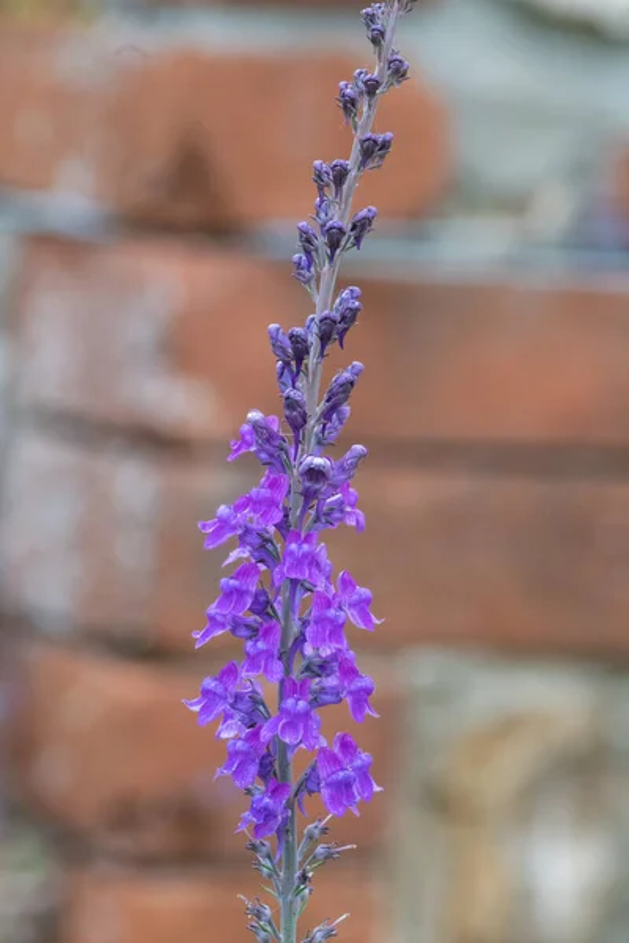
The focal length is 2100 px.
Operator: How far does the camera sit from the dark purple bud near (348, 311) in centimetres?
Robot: ~35.1 centimeters.
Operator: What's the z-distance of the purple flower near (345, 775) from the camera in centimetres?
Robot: ~36.5 centimeters.
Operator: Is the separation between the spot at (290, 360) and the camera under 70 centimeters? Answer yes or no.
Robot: Yes.
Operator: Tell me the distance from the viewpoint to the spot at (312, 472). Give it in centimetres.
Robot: ~35.4 centimeters.
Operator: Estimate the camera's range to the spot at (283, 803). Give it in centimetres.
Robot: ~34.8 centimeters.
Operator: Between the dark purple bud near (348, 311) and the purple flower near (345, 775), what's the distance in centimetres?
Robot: ~8.1 centimeters.
